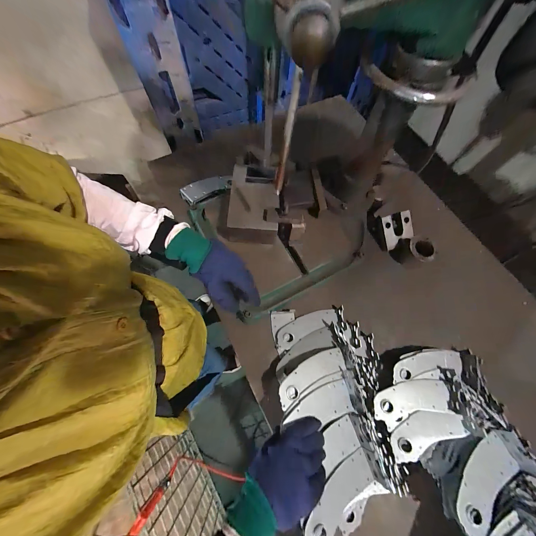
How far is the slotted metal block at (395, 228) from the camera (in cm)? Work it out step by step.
Endpoints: (387, 215), (392, 249)
Physical size ≈ 10.0 cm
Size in the image = sqrt((392 - 387)^2 + (249 - 215)^2) = 34 px
Focal length ≈ 230 px
Depth = focal length * physical size / size in the image = 230 * 10.0 / 34 = 67.6 cm
